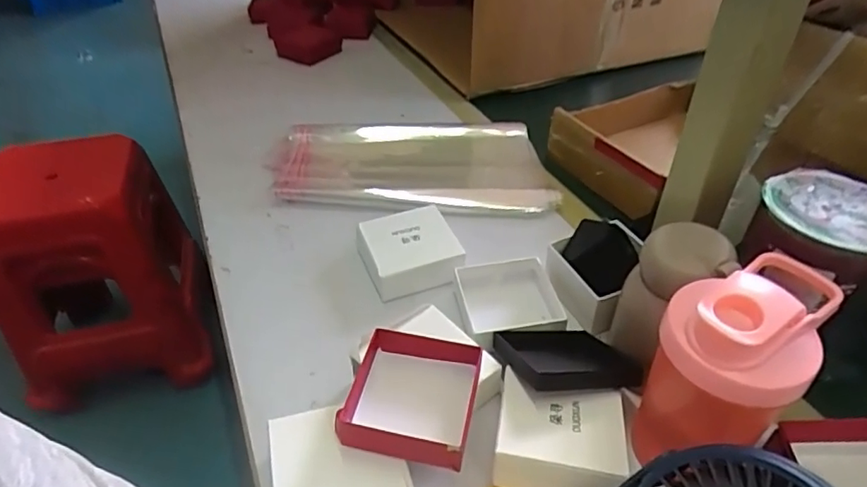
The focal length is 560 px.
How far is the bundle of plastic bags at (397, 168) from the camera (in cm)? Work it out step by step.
Endpoints: (270, 168), (543, 168)
Physical size: about 35.9 cm
Size in pixels = 543 - 270 = 273 px
Distance = focal length * physical size / size in pixels = 560 * 35.9 / 273 = 73.6 cm
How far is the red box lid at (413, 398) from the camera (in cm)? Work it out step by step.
Endpoints: (336, 411), (467, 439)
Physical size: about 9.8 cm
Size in pixels = sqrt((467 - 336)^2 + (439 - 411)^2) = 134 px
Distance = focal length * physical size / size in pixels = 560 * 9.8 / 134 = 41.0 cm
